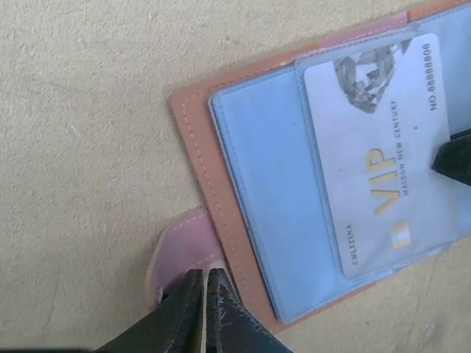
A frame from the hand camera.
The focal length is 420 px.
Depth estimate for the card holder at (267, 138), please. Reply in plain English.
Close to 150 millimetres.
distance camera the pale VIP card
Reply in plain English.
Around 155 millimetres.
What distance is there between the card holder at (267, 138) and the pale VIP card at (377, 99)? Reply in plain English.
It comes to 45 millimetres.
